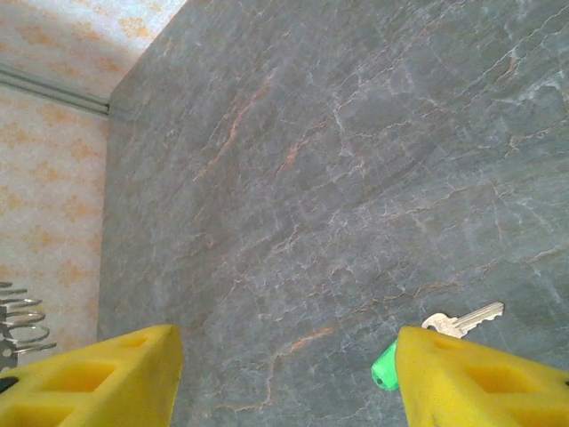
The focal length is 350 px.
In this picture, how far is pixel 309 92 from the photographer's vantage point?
0.34 m

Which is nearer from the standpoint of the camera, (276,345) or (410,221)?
(410,221)

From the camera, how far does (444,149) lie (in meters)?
0.24

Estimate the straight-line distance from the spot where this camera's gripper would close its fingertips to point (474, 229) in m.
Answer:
0.18

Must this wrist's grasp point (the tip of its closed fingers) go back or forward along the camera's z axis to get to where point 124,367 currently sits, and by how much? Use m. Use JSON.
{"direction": "back", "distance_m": 0.025}

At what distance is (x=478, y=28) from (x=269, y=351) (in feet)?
1.04

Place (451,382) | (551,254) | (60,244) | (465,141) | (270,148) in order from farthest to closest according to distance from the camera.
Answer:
1. (60,244)
2. (270,148)
3. (465,141)
4. (551,254)
5. (451,382)

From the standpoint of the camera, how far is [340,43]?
1.058ft

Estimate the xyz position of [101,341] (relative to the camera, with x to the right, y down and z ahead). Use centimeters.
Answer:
(-35.0, 24.5, 64.7)

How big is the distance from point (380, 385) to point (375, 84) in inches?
9.30

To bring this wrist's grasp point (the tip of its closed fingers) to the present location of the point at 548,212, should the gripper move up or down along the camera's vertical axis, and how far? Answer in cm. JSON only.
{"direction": "up", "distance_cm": 3.4}

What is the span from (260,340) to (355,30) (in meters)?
0.31

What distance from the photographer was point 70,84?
0.78 meters

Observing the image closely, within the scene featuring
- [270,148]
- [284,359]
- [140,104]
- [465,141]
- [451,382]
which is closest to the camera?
[451,382]

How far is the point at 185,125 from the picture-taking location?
0.52 meters

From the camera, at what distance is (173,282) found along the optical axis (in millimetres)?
482

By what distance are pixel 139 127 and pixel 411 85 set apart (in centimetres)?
53.3

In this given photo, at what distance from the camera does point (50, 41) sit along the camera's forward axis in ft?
2.14

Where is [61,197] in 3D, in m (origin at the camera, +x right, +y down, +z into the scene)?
(-0.500, -0.030, 0.761)

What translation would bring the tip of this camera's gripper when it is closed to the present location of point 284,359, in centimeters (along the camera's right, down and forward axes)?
(-0.3, 10.3, 22.8)

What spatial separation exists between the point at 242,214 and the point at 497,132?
0.26m

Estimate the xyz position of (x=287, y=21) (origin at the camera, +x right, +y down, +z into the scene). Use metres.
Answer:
(-0.001, -0.207, 0.380)

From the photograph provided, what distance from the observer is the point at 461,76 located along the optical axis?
0.24 meters

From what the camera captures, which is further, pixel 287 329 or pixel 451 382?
pixel 287 329

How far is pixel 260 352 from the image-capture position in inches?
13.57

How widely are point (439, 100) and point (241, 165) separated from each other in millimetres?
227

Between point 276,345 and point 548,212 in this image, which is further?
point 276,345
